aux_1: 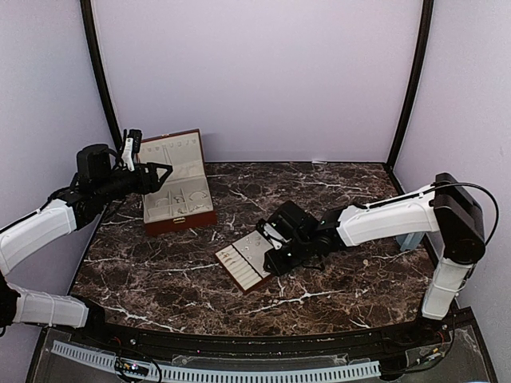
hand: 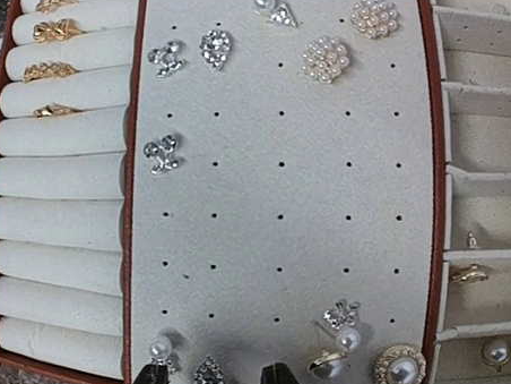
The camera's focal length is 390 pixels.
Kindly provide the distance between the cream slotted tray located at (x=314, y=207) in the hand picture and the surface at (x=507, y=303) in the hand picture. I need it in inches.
3.3
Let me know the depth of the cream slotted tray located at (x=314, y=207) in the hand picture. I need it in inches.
4.1
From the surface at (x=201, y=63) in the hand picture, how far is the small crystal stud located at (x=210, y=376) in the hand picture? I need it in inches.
3.7
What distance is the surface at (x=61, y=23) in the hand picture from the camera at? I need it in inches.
4.5
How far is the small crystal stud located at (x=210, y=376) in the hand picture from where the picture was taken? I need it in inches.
4.1
